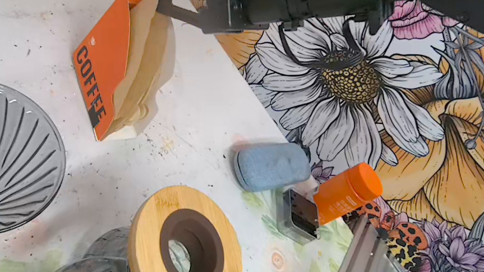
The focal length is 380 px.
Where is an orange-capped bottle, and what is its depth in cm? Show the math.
Position in the image: (351, 189)
Opposite edges: (317, 206), (378, 176)
Size in pixels = √((378 − 317)² + (206 − 176)²) = 68 px
Actual size ≈ 9.7 cm
Depth = focal length × actual size ÷ size in pixels = 380 × 9.7 ÷ 68 = 54.2 cm
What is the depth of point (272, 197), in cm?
56.3
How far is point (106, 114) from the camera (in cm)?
41.0
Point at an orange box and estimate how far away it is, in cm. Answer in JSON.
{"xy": [101, 56], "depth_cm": 41.6}
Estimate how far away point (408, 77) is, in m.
0.608
